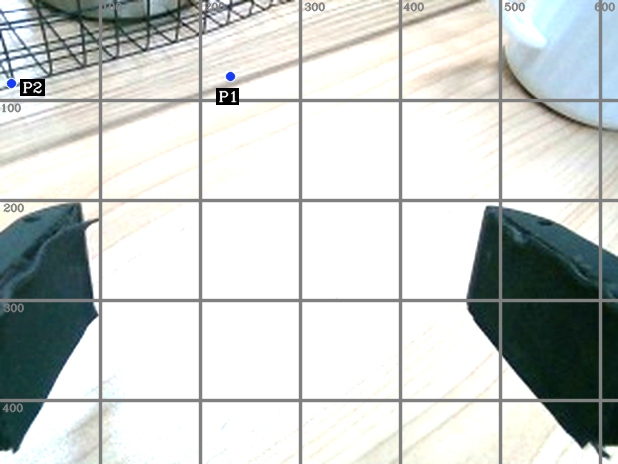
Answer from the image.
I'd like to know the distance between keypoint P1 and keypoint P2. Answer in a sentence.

Keypoint P2 lies at a distance from keypoint P1 of about 3.3 in.

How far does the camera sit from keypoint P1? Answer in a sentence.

From the viewpoint of this photo, keypoint P1 is 7.7 in away.

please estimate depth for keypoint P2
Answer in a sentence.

The estimated depth of keypoint P2 from the camera is 6.4 in.

